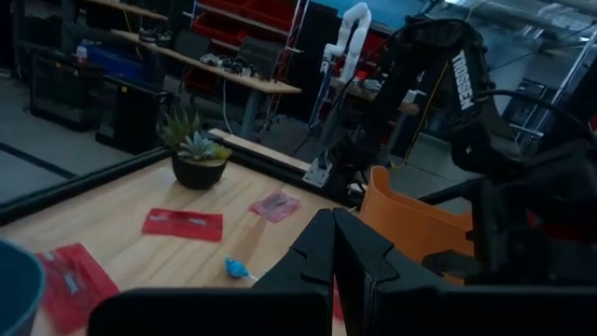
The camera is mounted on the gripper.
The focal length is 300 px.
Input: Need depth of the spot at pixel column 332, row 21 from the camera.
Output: 10.9 ft or so.
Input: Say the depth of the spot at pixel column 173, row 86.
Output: Somewhere near 11.5 ft.
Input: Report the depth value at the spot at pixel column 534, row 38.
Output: Somewhere near 12.7 ft.
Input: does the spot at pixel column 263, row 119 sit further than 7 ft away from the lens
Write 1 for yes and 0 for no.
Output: 1
